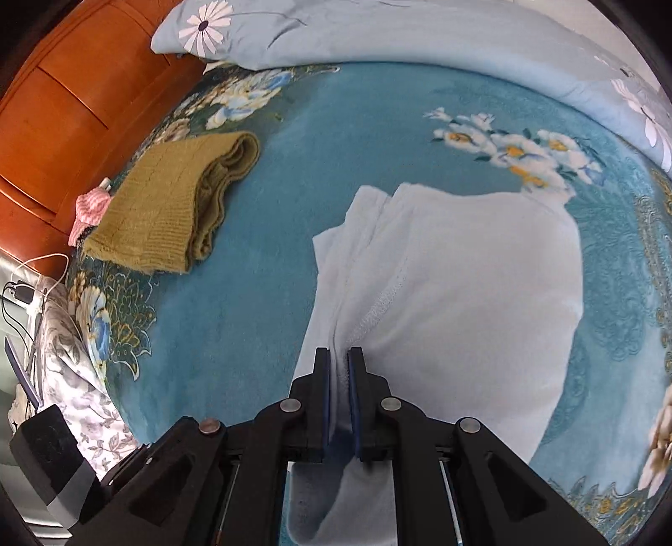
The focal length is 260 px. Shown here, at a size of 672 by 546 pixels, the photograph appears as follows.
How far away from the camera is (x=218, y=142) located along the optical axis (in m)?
0.255

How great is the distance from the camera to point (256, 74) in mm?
406

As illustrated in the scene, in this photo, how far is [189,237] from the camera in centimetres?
23.1

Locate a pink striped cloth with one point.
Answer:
[90, 210]

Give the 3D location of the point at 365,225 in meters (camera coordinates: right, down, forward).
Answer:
(0.021, -0.046, 0.181)

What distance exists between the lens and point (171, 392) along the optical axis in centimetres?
21.5

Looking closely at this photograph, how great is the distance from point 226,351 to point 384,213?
0.578 feet

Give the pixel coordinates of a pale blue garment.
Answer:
[462, 294]

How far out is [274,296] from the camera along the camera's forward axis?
217mm

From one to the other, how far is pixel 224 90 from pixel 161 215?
0.414m

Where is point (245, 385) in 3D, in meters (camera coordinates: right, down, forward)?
(-0.075, 0.081, 0.198)

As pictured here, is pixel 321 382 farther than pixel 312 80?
No

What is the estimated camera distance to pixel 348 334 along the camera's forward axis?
15.3 centimetres

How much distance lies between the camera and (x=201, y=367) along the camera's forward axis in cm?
21.5

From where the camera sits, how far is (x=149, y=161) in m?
0.311

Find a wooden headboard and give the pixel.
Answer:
(63, 105)

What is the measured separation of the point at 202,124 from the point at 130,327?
400mm

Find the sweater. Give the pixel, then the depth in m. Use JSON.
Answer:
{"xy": [168, 210], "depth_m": 0.237}

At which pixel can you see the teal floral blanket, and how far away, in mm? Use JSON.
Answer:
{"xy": [252, 315], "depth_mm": 217}

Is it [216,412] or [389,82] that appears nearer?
[216,412]

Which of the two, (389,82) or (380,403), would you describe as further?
(389,82)

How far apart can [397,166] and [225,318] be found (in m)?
0.221
